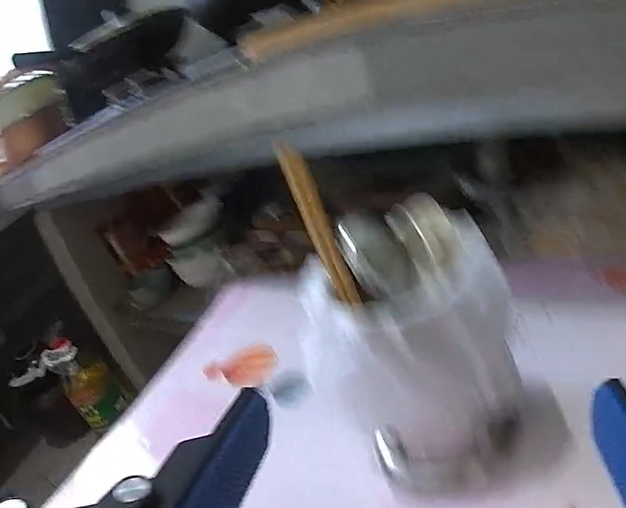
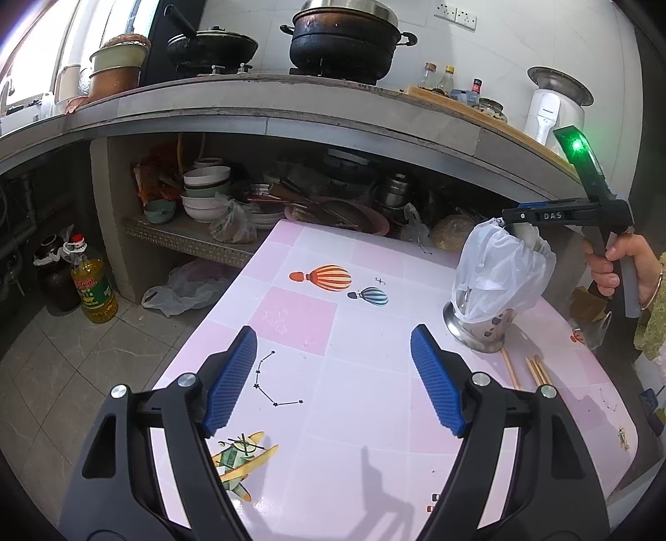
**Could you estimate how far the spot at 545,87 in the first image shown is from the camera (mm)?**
approx. 304 mm

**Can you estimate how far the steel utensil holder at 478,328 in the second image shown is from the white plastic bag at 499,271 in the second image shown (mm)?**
approx. 97 mm

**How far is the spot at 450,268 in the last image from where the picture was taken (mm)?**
approx. 498 mm

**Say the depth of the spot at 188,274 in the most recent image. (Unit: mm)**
approx. 948 mm

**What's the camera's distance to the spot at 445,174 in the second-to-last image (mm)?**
approx. 896 mm

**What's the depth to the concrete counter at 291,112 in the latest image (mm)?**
approx. 370 mm

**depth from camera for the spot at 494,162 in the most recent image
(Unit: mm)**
approx. 355 mm

